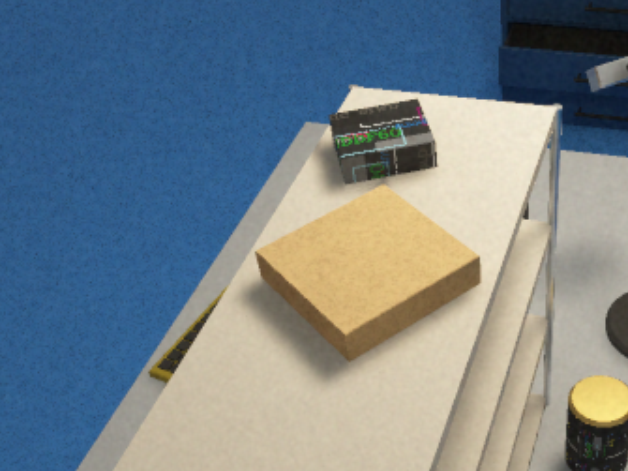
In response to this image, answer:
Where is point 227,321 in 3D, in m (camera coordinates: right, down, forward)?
(-0.064, 0.065, 0.712)

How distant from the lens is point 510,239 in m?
0.74

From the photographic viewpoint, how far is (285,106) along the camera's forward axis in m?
2.93

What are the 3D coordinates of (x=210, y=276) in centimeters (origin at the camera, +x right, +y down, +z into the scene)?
(-15.0, 6.2, 141.8)

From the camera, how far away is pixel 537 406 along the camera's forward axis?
1.11 m

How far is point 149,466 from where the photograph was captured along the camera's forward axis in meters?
0.62

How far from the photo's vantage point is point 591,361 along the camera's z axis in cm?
117.6

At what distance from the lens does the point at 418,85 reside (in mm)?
2922

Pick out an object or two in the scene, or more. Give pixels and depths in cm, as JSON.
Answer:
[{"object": "box", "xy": [368, 271], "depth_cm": 68.9}, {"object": "can", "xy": [598, 428], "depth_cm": 96.9}]

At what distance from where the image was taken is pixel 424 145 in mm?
807

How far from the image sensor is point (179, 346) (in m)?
1.29

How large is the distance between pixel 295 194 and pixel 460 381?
0.26 metres
